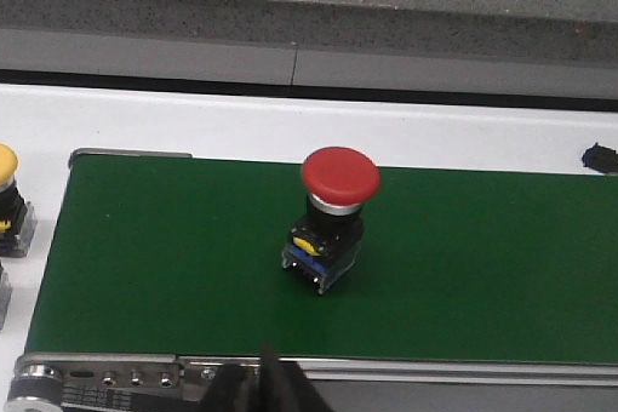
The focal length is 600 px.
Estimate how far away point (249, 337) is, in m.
0.32
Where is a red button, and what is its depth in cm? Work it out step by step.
Position in the image: (339, 175)
Endpoints: (302, 176), (379, 176)
Size in pixels = 379 - 302 = 77 px
Actual size ≈ 4.0 cm
Depth = focal length * actual size / size in pixels = 600 * 4.0 / 77 = 31.2 cm
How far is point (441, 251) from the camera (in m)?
0.36
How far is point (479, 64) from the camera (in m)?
0.55
